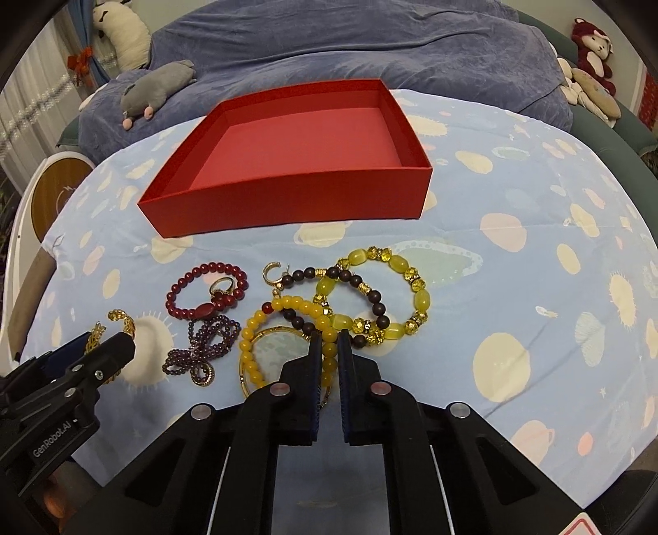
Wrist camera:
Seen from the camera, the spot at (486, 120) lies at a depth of 29.6 cm.
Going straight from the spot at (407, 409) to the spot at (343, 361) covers 3.4 cm.
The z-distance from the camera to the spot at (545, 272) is 15.5 cm.
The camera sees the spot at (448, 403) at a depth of 12.2 cm.
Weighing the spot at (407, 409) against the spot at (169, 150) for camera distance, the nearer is the spot at (407, 409).
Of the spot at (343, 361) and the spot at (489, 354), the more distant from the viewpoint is the spot at (489, 354).
